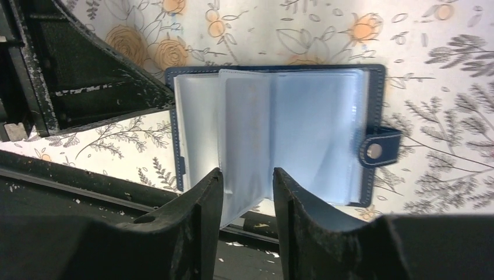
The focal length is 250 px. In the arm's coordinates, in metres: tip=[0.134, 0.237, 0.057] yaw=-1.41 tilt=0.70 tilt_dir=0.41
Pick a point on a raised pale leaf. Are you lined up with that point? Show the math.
Raised pale leaf: at (244, 128)
Going straight down, the gripper lands at: (252, 167)
Gap right in the image ≈ -0.004 m
Gap up in the image ≈ 0.026 m
Image right, in the arm's axes = (cos(yaw), sin(yaw)) = (cos(-1.41), sin(-1.41)) = (0.160, -0.987)
Image up, in the arm's axes = (-sin(yaw), cos(yaw)) = (0.987, 0.160)
Move = gap right · image right + gap up · image up = -0.004 · (0.160, -0.987) + 0.026 · (0.987, 0.160) = (0.025, 0.008) m
Target = tip + move = (0.134, 0.237) + (0.025, 0.008) = (0.159, 0.245) m
Length of the move = √(0.025² + 0.008²) = 0.026 m
Lined up (within 0.02 m)? 0.026 ≥ 0.02, so no
